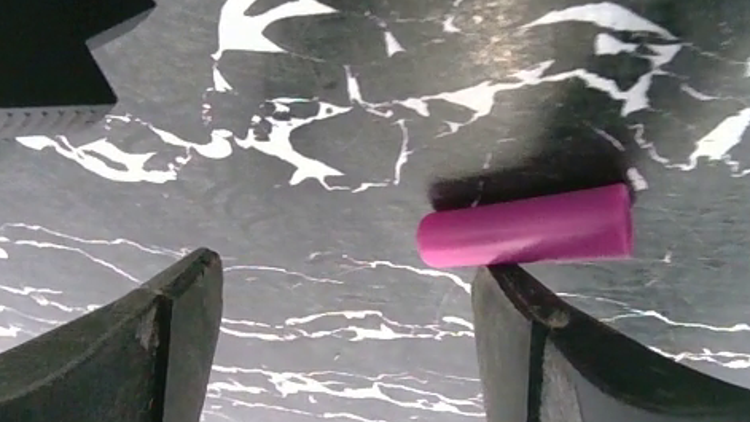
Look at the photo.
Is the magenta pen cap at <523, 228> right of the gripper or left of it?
right
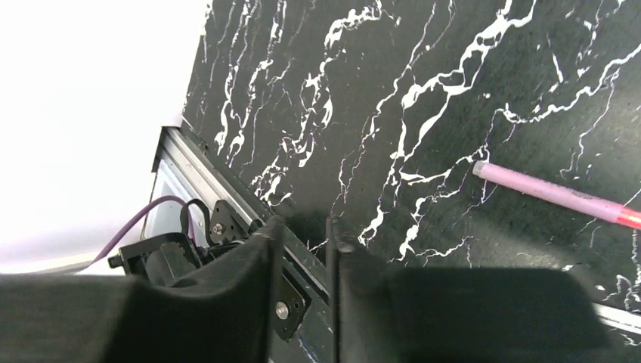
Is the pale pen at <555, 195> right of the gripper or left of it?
right
